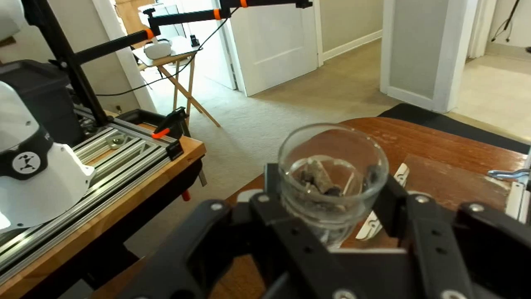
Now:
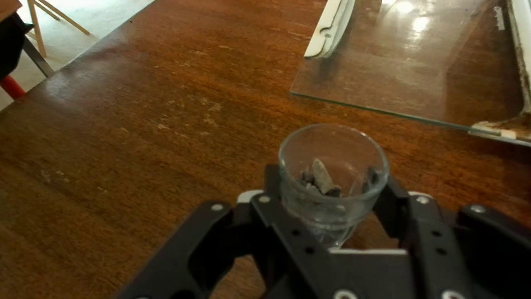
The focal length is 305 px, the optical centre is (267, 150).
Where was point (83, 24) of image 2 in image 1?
[217, 118]
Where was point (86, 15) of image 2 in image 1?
[220, 112]
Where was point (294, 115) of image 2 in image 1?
hidden
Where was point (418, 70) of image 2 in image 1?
hidden
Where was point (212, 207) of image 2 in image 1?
on the gripper
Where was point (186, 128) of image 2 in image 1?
hidden
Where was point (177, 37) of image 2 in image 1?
hidden
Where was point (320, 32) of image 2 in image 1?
[368, 222]
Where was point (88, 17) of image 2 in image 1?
[222, 113]
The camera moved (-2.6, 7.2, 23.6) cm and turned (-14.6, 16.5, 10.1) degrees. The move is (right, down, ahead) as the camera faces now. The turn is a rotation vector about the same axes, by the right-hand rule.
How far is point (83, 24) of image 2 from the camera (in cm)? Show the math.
In image 1: (217, 118)
Lens distortion: small
Corrected for the turn = (217, 118) rotated by (14.6, -16.5, -10.1) degrees = (99, 47)
Shift in y = 47 - 24 = 23 px
Pixels from centre = 47 - 150 = -103 px
Depth = (focal length * move down - pixels from centre * move ahead) / shift = (305 * 7.2 - (-103) * 23.6) / 23 = (2196 - (-2430.8)) / 23 = 4626.8 / 23 = 201.2 cm
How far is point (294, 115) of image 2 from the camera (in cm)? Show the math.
In image 1: hidden, so can't triangulate
Depth by eye ~ 26.0 cm
